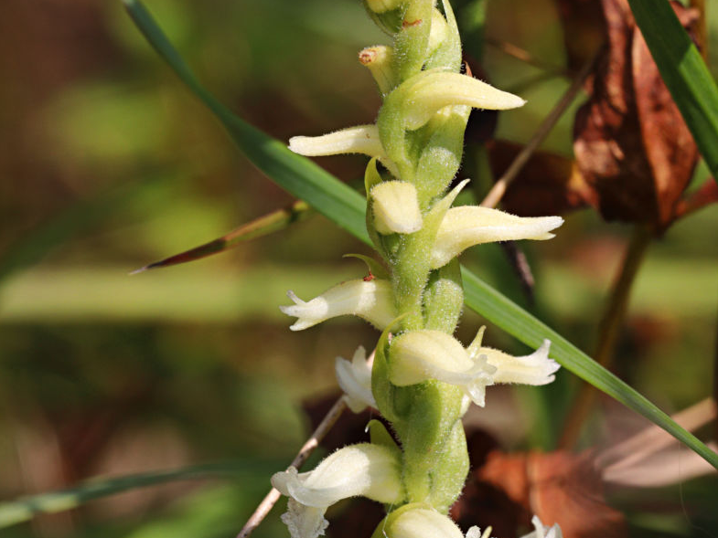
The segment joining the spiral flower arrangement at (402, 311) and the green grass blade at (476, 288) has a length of 0.031 meters.
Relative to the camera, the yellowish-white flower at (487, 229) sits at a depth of 0.148 meters.
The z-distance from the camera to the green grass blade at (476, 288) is 0.181 meters.
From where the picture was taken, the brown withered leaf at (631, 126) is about 0.188 meters away.
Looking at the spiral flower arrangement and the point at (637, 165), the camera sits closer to the spiral flower arrangement.
